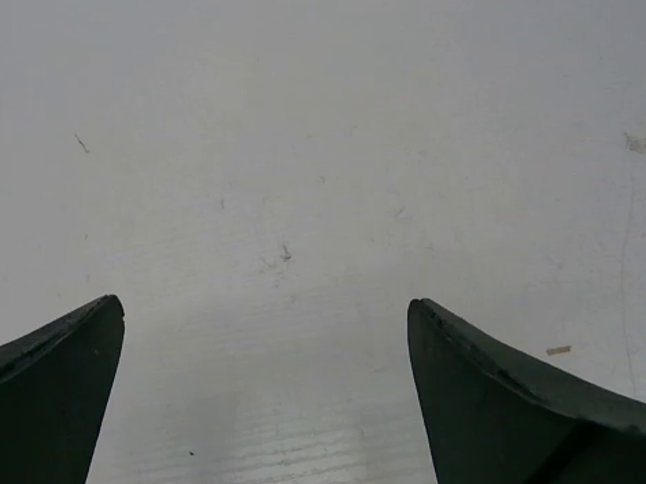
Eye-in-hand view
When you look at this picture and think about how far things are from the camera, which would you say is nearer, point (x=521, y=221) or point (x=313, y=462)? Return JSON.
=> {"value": "point (x=313, y=462)"}
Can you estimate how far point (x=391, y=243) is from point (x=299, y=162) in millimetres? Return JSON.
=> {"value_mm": 66}
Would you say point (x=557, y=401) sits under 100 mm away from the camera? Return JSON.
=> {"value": true}
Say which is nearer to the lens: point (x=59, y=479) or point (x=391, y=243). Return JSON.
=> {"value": "point (x=59, y=479)"}
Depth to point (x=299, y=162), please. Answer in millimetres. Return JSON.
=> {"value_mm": 280}
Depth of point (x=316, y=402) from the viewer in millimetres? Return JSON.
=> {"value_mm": 215}
